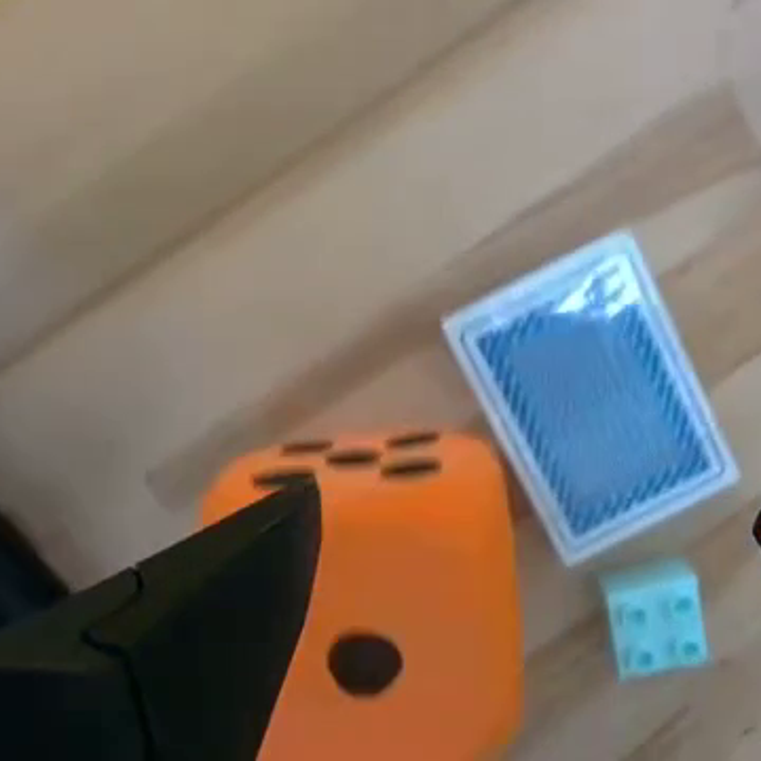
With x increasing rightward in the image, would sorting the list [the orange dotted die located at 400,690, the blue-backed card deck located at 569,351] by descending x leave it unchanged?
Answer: no
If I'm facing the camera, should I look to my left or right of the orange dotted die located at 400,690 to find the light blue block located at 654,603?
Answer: left
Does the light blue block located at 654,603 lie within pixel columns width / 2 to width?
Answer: yes
